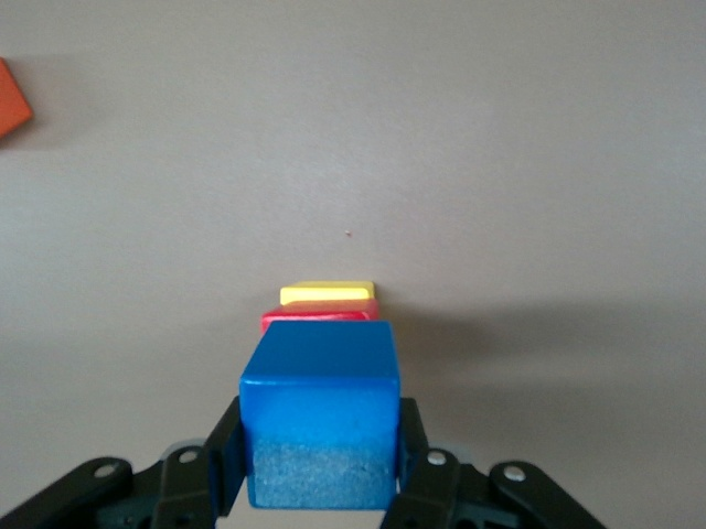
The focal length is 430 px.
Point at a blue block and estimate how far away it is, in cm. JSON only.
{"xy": [320, 380], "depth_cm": 13.4}
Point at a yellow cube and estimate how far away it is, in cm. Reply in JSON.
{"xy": [305, 291], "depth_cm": 25.5}
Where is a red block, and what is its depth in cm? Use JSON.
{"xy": [342, 309], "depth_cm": 22.2}
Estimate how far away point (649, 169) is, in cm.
26.1
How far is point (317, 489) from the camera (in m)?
0.137
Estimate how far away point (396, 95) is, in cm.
27.7
